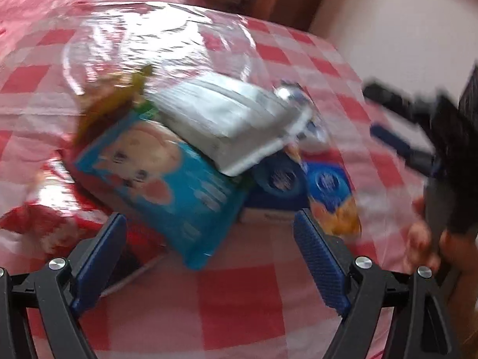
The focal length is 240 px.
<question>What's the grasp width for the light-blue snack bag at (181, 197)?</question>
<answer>Approximately 5.4 centimeters.</answer>
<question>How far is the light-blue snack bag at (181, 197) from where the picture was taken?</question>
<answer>14.0 centimeters, roughly.</answer>
